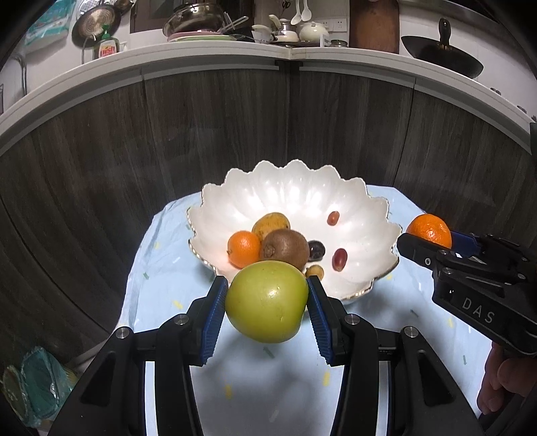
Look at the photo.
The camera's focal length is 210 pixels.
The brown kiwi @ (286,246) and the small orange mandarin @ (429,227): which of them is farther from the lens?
The farther one is the brown kiwi.

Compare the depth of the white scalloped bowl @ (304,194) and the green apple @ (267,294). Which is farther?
The white scalloped bowl is the farther one.

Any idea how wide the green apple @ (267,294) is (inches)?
Approximately 1.6 in.

